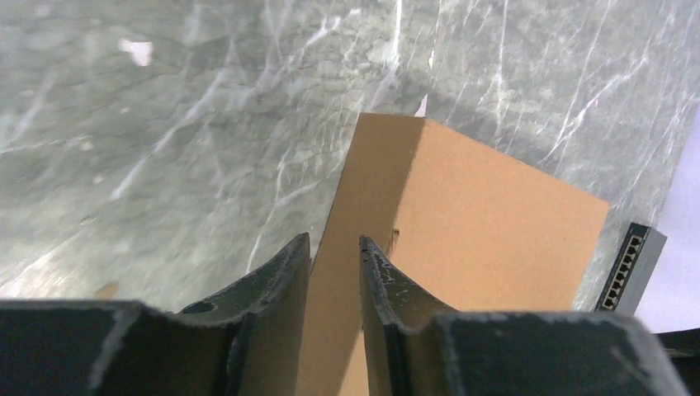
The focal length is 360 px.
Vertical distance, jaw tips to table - 0.079 m
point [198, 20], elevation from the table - 0.000 m
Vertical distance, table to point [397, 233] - 0.062 m
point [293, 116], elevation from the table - 0.000 m
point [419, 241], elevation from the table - 0.063 m
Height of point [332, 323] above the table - 0.038 m
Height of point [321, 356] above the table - 0.039 m
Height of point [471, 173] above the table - 0.064 m
